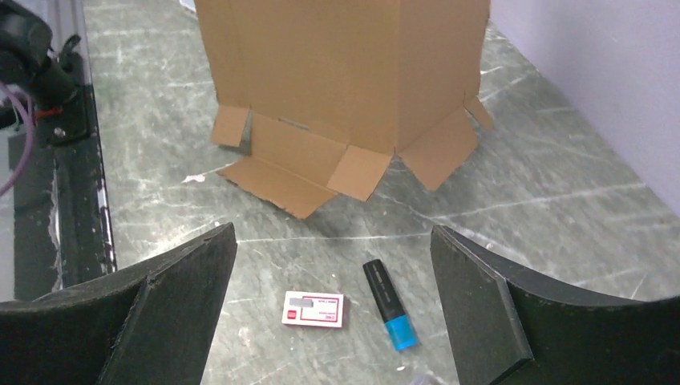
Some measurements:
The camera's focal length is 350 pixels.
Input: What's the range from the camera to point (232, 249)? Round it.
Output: about 15 cm
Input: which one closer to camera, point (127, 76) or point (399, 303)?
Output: point (399, 303)
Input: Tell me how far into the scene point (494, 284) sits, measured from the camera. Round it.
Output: about 9 cm
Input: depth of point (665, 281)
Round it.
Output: about 42 cm
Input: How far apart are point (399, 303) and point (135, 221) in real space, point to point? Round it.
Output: about 37 cm
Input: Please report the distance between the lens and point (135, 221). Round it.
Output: about 47 cm
